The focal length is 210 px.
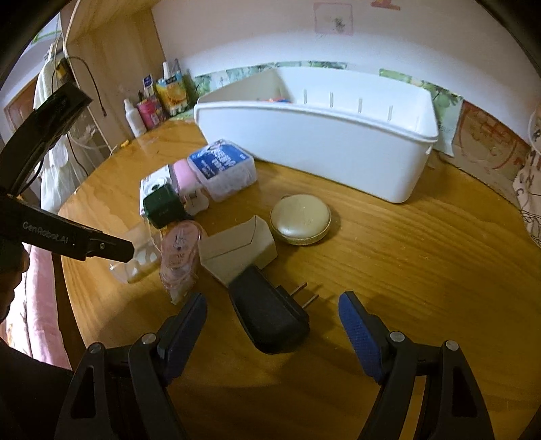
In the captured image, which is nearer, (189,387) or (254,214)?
(189,387)

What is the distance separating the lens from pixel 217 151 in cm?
23.3

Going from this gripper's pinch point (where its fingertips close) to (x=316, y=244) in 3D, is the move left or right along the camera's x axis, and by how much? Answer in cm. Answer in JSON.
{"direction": "right", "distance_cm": 3.5}

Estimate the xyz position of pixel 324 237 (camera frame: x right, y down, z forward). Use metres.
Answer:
(0.044, -0.002, 0.179)

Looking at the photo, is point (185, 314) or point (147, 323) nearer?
point (185, 314)

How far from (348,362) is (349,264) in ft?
0.254

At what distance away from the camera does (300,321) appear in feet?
0.371

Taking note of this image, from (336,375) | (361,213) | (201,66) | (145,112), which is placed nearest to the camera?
(336,375)

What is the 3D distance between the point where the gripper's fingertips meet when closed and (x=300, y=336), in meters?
0.030

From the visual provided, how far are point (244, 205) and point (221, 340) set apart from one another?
0.135 metres

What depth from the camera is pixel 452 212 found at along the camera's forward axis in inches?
6.75

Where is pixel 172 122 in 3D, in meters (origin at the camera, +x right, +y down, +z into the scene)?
(-0.286, -0.328, 0.472)

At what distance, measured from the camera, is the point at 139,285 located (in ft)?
0.579

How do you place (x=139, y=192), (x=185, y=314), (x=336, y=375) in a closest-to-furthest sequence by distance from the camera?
(x=185, y=314), (x=336, y=375), (x=139, y=192)

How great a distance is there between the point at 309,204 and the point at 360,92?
28.8 cm

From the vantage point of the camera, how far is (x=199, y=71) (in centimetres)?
42.7

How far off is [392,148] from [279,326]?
6.22 inches

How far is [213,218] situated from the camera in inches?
8.37

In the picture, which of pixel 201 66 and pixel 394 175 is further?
pixel 201 66

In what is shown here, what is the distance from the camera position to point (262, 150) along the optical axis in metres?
0.239

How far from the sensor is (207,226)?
20.7 cm

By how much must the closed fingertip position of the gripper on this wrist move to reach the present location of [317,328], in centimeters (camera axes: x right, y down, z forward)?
(3.0, 2.6, 0.7)

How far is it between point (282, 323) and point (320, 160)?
0.534 feet

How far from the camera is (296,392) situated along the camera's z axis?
0.111 m

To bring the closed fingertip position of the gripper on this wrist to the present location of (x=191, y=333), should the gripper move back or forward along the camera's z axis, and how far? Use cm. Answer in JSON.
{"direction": "back", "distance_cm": 4.5}

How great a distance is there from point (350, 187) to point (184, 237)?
0.176 meters

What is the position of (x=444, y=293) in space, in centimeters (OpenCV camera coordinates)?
(14.5, 4.6, 12.8)
